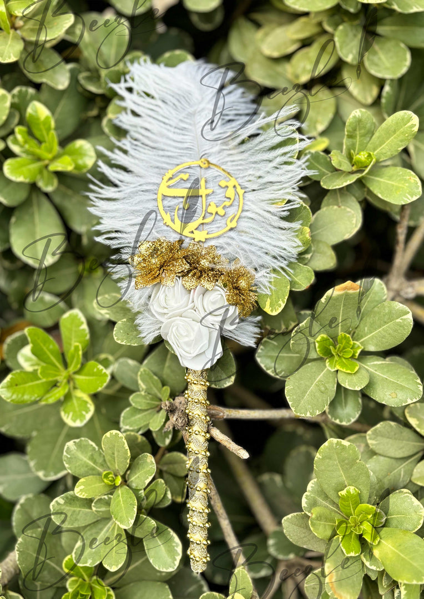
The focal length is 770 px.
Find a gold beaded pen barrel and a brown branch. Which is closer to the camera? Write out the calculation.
Gold beaded pen barrel: at (197, 467), depth ≈ 42.6 cm
Brown branch: at (399, 256), depth ≈ 52.1 cm
Comparison: 42.6 < 52.1
Answer: gold beaded pen barrel
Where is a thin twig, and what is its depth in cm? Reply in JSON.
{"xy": [272, 415], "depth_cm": 46.9}
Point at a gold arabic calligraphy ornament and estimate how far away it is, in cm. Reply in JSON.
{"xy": [206, 207], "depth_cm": 45.4}
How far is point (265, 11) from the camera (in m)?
0.56
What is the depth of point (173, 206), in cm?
45.7
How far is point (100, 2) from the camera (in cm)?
59.7
